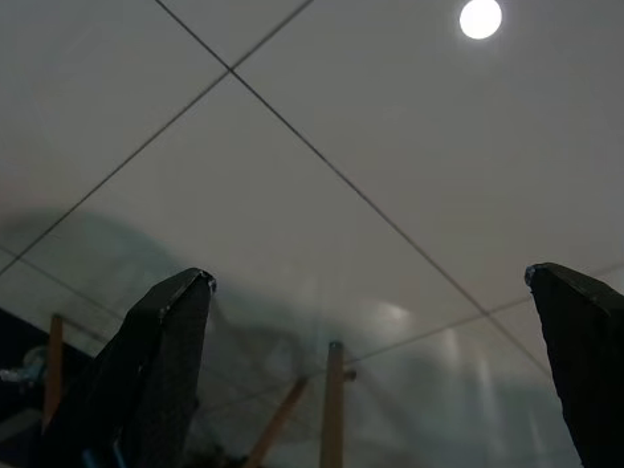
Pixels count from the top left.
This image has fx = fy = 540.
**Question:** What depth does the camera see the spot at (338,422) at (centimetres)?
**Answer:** Estimated at 100.0 centimetres.

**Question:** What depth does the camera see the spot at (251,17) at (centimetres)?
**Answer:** Estimated at 59.0 centimetres.

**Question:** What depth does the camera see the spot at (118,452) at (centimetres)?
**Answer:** Estimated at 6.6 centimetres.

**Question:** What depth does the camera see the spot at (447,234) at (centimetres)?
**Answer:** Estimated at 78.9 centimetres.

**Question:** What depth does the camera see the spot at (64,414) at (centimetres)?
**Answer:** Estimated at 7.1 centimetres.

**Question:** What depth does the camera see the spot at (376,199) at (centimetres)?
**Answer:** Estimated at 76.1 centimetres.

